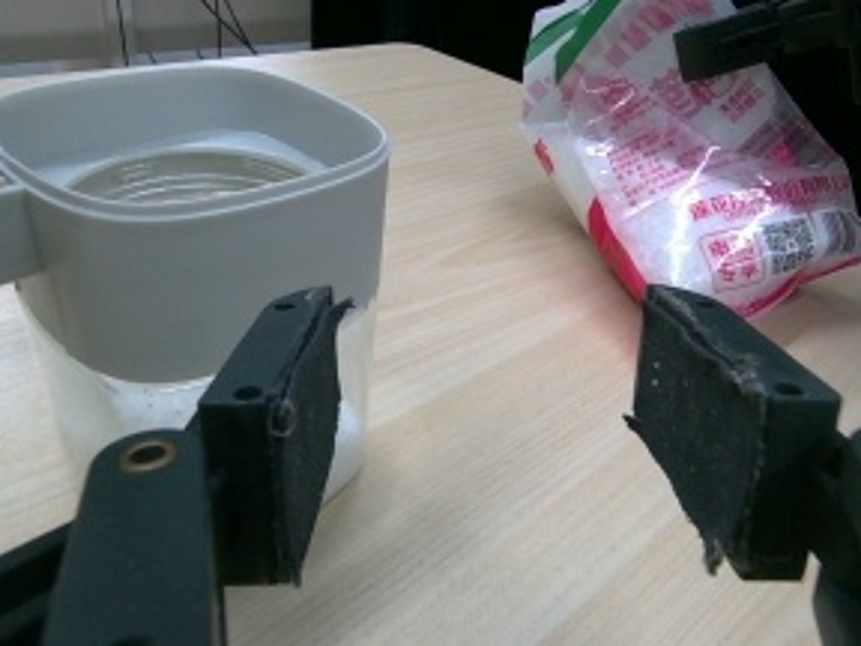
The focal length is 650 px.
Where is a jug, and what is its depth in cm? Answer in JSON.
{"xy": [133, 276], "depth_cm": 11.1}
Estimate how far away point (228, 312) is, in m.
0.12
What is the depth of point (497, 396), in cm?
23.3
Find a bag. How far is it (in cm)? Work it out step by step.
Location: (698, 174)
Endpoints: (571, 211), (770, 73)
Span in the image = sqrt((770 - 571)**2 + (211 - 73)**2) = 242 px
Real span ~ 10.7 cm
Distance from the camera = focal length * real span / span in the image = 650 * 10.7 / 242 = 28.7 cm
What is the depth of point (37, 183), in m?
0.11
